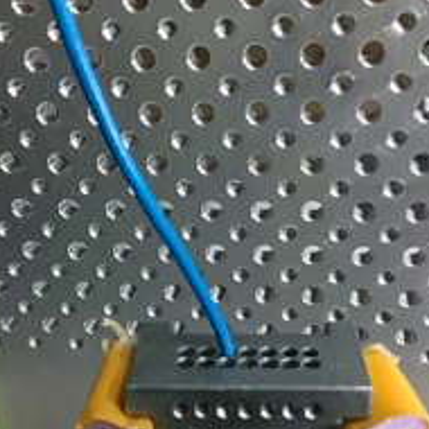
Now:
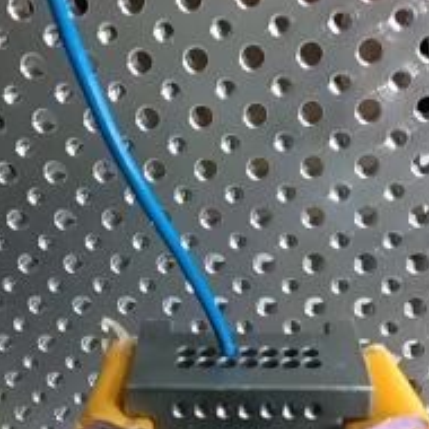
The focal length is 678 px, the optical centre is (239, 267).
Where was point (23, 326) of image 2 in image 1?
[7, 232]
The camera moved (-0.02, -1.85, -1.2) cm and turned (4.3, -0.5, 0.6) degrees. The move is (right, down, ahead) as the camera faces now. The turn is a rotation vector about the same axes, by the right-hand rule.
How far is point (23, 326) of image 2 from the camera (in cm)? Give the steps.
Same point in image 1: (7, 232)
Lens distortion: small
Corrected for the turn = (7, 232) rotated by (-4.3, 0.5, -0.6) degrees = (14, 285)
Shift in y = 285 - 326 = -41 px
Pixels from centre = 285 - 267 = 18 px
Depth = (focal length * move down - pixels from centre * move ahead) / shift = (678 * (-1.85) - 18 * (-1.2)) / (-41) = (-1254.3 - (-21.6)) / (-41) = -1232.7 / (-41) = 30.1 cm
